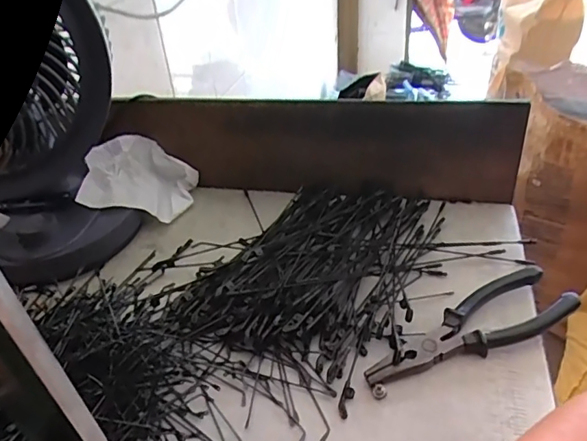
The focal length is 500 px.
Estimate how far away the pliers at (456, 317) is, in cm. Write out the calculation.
Opposite edges: (365, 379), (574, 292)
True size across the line of sight ≈ 17.7 cm
Size in pixels = sqrt((574 - 365)^2 + (379 - 292)^2) = 226 px
Depth = focal length * true size / size in pixels = 500 * 17.7 / 226 = 39.2 cm
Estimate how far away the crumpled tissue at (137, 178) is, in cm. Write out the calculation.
Opposite edges: (85, 158), (198, 182)
True size across the line of sight ≈ 13.2 cm
Size in pixels = sqrt((198 - 85)^2 + (182 - 158)^2) = 116 px
Depth = focal length * true size / size in pixels = 500 * 13.2 / 116 = 56.9 cm
